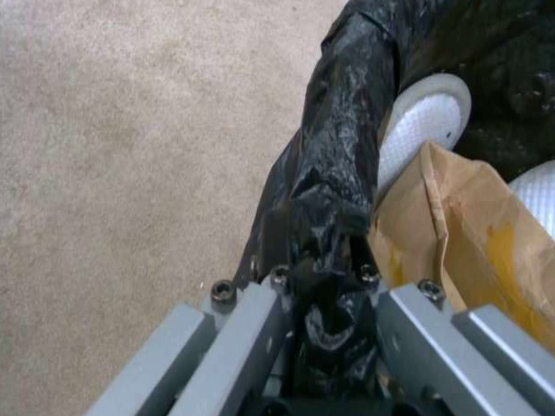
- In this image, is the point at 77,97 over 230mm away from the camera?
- yes
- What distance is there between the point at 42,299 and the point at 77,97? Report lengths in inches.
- About 11.1in apart.
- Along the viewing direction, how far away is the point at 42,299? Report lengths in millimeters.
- Depth: 384mm.
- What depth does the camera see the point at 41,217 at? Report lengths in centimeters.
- 42.3cm, roughly.
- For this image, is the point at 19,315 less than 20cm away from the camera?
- no
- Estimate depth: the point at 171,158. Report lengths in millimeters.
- Its depth is about 532mm.
